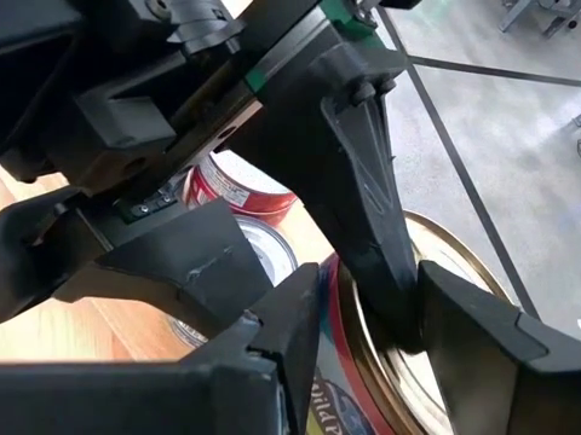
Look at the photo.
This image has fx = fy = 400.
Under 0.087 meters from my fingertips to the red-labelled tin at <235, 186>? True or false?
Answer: False.
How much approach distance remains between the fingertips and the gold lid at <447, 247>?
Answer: 3.5 centimeters.
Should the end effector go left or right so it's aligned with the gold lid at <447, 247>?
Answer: Right.
